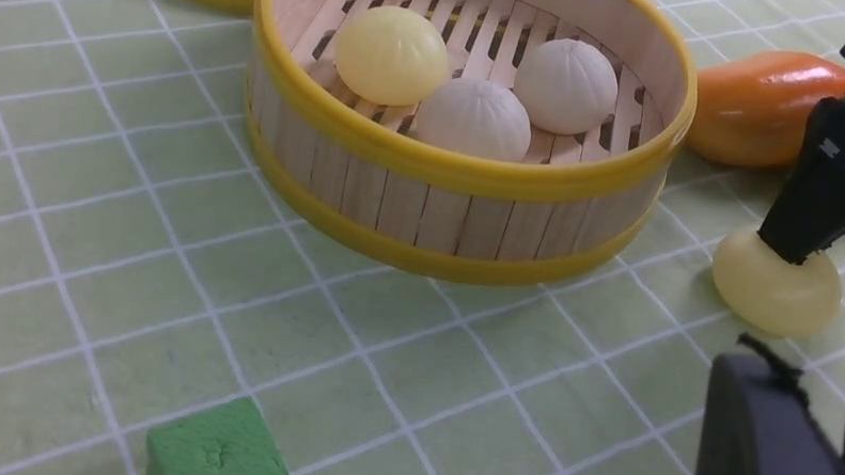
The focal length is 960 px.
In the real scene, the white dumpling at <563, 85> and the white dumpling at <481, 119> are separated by 6.5 cm, point to point.
